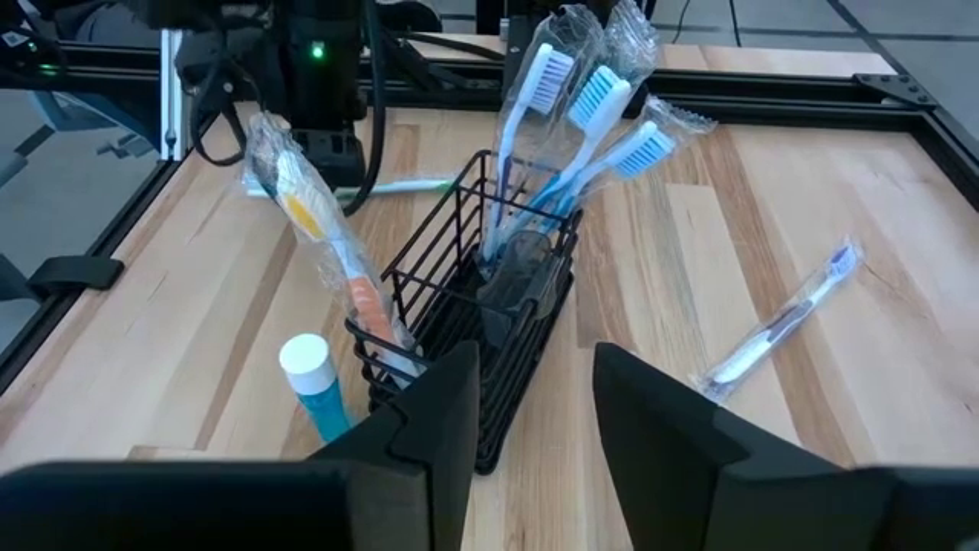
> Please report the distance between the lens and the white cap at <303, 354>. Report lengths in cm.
22.7
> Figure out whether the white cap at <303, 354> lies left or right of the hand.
left
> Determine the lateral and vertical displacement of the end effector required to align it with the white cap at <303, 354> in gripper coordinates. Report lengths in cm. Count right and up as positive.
[-9.6, -5.7]
